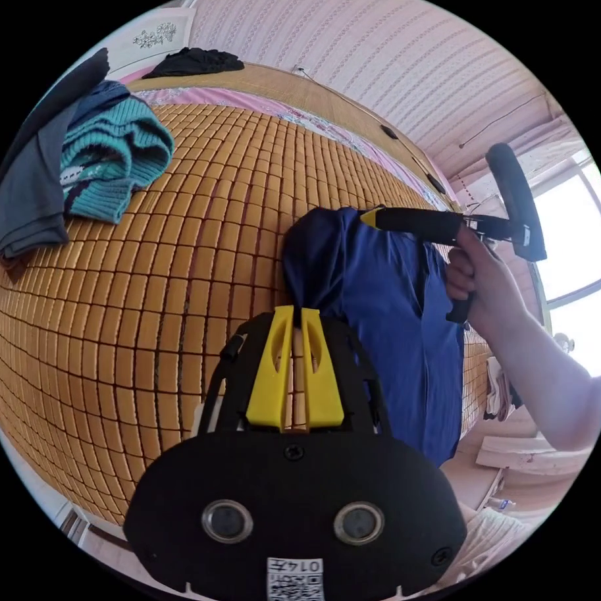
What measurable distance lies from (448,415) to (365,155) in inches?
37.95

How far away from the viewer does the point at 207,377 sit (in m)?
0.204

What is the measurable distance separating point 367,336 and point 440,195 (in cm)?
132.8

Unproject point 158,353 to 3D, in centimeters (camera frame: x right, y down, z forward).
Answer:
(-17.9, 6.5, 18.6)

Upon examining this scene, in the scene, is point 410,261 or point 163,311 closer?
point 163,311

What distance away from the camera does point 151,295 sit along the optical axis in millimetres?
200

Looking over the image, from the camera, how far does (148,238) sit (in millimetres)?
211

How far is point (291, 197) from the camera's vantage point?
344 mm

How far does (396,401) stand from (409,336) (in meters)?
0.144

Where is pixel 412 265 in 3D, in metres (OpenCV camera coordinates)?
(0.301, -0.095, 0.440)

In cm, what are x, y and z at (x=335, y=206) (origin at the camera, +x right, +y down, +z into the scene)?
(8.0, -21.7, 39.2)

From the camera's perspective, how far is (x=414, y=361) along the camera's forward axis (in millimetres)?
357

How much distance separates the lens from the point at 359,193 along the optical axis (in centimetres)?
45.5

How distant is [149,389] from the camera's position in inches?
6.59

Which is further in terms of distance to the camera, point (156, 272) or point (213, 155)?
point (213, 155)

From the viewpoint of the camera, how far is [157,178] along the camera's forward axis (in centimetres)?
22.9

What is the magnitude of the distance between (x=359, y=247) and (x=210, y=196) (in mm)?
306

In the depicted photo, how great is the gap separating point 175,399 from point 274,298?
7.69 inches

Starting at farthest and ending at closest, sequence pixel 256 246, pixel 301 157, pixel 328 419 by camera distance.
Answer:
1. pixel 301 157
2. pixel 256 246
3. pixel 328 419

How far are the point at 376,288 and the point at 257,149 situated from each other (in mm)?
419

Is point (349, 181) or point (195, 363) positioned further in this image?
point (349, 181)

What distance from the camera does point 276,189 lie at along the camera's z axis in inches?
12.94

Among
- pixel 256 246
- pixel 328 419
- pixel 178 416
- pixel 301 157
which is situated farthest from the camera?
pixel 301 157
